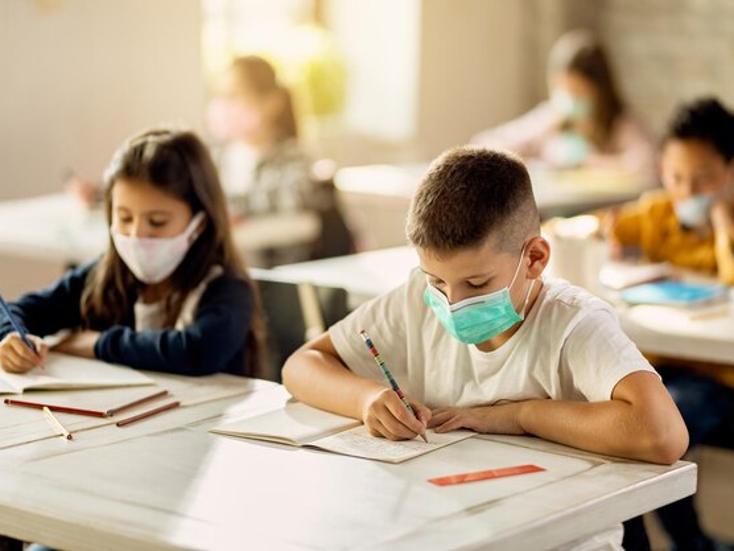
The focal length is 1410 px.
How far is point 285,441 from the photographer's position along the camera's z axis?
1949 mm

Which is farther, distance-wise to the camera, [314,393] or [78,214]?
[78,214]

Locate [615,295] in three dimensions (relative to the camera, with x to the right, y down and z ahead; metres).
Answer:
(0.55, 0.04, 3.12)

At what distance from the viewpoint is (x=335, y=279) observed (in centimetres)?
325

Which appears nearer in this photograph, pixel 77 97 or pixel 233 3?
pixel 77 97

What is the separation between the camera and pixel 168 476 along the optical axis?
179cm

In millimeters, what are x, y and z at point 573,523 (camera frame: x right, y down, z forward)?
(243, 292, 1657)

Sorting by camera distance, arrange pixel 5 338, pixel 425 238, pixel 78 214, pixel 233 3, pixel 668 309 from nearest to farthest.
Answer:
pixel 425 238
pixel 5 338
pixel 668 309
pixel 78 214
pixel 233 3

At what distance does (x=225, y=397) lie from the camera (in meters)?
2.24

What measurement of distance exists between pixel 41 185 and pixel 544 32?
3.10m

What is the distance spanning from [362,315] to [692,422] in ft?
3.53

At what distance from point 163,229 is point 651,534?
174cm

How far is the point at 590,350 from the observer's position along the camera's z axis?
77.6 inches

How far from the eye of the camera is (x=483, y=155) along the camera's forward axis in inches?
80.0

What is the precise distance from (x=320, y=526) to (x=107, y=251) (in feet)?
4.06

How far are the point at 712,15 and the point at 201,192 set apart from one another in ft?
15.0

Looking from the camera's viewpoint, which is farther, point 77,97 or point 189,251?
point 77,97

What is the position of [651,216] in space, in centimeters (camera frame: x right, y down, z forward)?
(74, -15, 366)

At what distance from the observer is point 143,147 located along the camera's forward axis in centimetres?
263

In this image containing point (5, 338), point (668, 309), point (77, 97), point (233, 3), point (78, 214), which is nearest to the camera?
point (5, 338)

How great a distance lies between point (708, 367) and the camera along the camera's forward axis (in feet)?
10.5

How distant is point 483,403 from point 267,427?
325 millimetres

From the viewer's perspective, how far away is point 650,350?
9.33 feet
